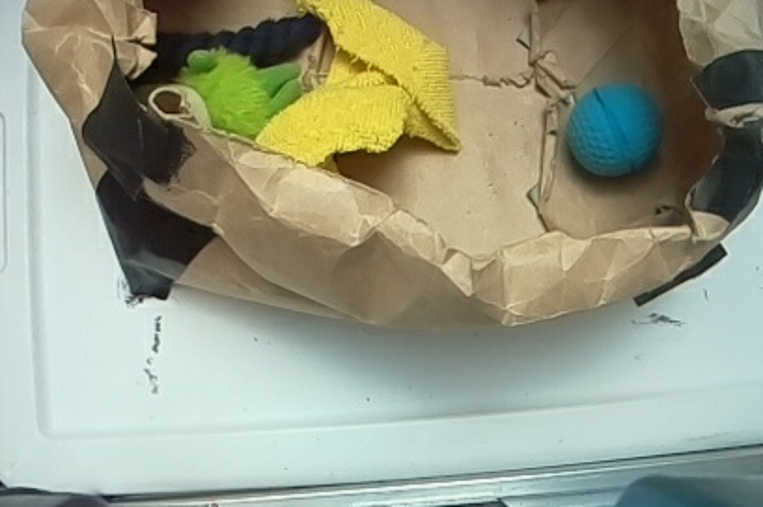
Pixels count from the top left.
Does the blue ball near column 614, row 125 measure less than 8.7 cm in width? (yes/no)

Yes.

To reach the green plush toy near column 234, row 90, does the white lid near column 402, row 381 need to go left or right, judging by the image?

Left.

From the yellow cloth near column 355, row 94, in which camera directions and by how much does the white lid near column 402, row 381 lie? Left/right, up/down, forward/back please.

2.2 cm to the right, 12.5 cm down, 2.7 cm forward.

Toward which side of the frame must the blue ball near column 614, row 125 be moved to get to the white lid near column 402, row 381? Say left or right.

Left.

